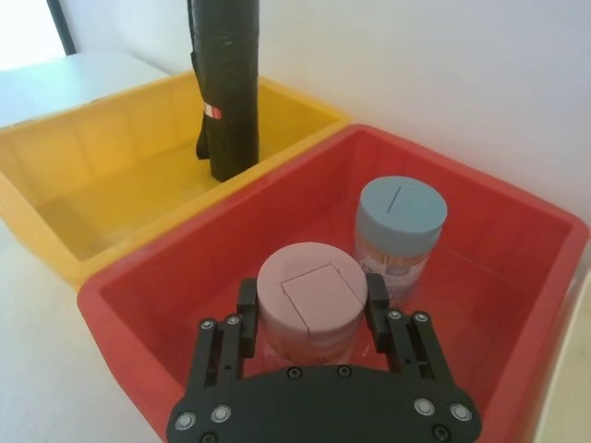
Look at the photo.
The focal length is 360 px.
How far is the red bin at pixel (517,240) from where the picture was taken?
A) 0.245 meters
B) 0.127 meters
-> A) 0.245 meters
Which one's nearer, the pink-lidded jar at pixel (311,297) or the spot at pixel (81,340)?
A) the spot at pixel (81,340)
B) the pink-lidded jar at pixel (311,297)
-> B) the pink-lidded jar at pixel (311,297)
in the picture how much farther away the spot at pixel (132,72) is than the spot at pixel (299,277)
A) 0.340 meters
B) 0.072 meters
C) 0.156 meters
D) 0.740 meters
-> A) 0.340 meters
i need the depth for the spot at pixel (438,328)
A) 0.237 meters
B) 1.039 meters
C) 2.177 meters
D) 0.496 meters
-> A) 0.237 meters
So how far away from us is the spot at pixel (138,88) in this picture?
A) 0.641 meters
B) 0.083 meters
C) 0.165 meters
D) 0.325 meters
-> D) 0.325 meters
Find the distance between the red bin at pixel (517,240) and the pink-lidded jar at pixel (311,297).
A) 0.121 meters
B) 0.237 meters
C) 0.169 meters
-> C) 0.169 meters
distance from camera to the spot at pixel (354,205)?
A) 0.179 meters
B) 0.320 meters
-> B) 0.320 meters
